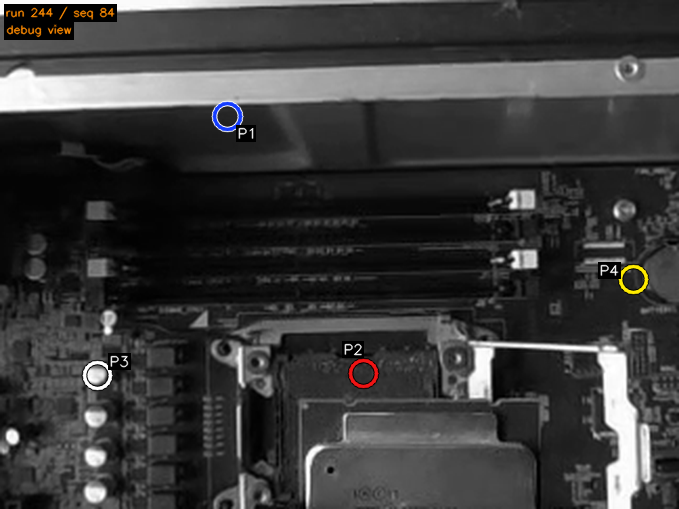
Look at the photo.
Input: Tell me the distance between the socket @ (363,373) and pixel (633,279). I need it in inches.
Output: approximately 4.1 in
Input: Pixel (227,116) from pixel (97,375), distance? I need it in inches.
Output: approximately 4.9 in
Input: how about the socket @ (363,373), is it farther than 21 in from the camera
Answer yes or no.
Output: no
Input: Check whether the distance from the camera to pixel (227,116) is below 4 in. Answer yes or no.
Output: no
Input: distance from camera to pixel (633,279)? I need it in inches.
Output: approximately 11.7 in
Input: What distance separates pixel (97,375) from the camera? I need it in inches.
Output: approximately 11.7 in
